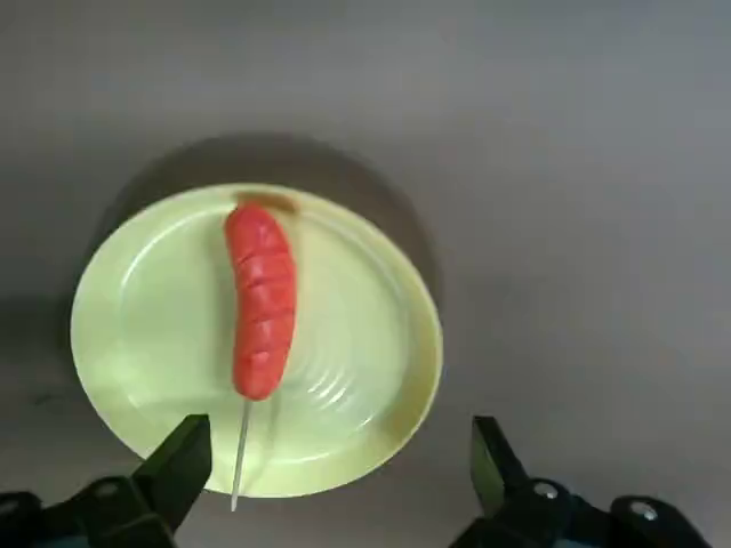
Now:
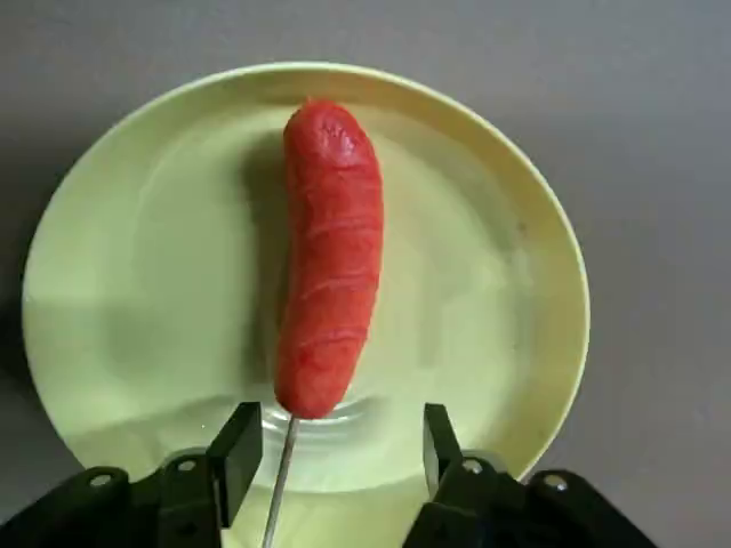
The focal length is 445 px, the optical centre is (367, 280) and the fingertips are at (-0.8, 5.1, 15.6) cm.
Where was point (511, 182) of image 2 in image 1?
[381, 251]
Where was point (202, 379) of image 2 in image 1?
[189, 378]
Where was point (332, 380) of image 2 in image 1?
[268, 376]
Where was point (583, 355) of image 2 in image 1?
[439, 359]
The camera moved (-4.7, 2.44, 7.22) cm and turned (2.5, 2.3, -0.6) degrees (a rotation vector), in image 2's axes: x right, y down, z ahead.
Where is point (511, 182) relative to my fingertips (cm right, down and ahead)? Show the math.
Same point in image 1: (381, 251)
Lens distortion: small
Corrected for the turn = (381, 251) rotated by (-2.5, -2.3, 0.6) degrees = (363, 271)
Parallax in x = 363 − 511 = -148 px
Pixels from centre = 363 − 367 = -4 px
Depth = (focal length × move right − pixels from centre × move ahead) ÷ parallax = (445 × (-4.7) − (-4) × 7.22) ÷ (-148) = (-2091.5 − (-28.88)) ÷ (-148) = -2062.62 ÷ (-148) = 13.9 cm
Right of the camera = (x − centre x) × depth ÷ focal length = (511 − 367) × 13.9 ÷ 445 = 4.5 cm
Down from the camera = (y − centre y) × depth ÷ focal length = (182 − 280) × 13.9 ÷ 445 = -3.1 cm
Offset = (right, down, depth) − fingertips = (4.5, -3.1, 13.9) − (-0.8, 5.1, 15.6) = (5.3, -8.2, -1.7) cm
Is that point where the fingertips would close? no
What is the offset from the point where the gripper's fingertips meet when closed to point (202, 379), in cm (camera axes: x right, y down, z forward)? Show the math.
Same point in image 1: (189, 378)
Lens distortion: small
Corrected for the turn = (189, 378) rotated by (-2.5, -2.3, 0.6) degrees = (165, 398)
Parallax in x = 165 − 202 = -37 px
Pixels from centre = 165 − 367 = -202 px
Depth = (focal length × move right − pixels from centre × move ahead) ÷ parallax = (445 × (-4.7) − (-202) × 7.22) ÷ (-37) = (-2091.5 − (-1458.44)) ÷ (-37) = -633.06 ÷ (-37) = 17.1 cm
Right of the camera = (x − centre x) × depth ÷ focal length = (202 − 367) × 17.1 ÷ 445 = -6.3 cm
Down from the camera = (y − centre y) × depth ÷ focal length = (379 − 280) × 17.1 ÷ 445 = 3.8 cm
Offset = (right, down, depth) − fingertips = (-6.3, 3.8, 17.1) − (-0.8, 5.1, 15.6) = (-5.5, -1.3, 1.5) cm
Is that point where the fingertips would close? no
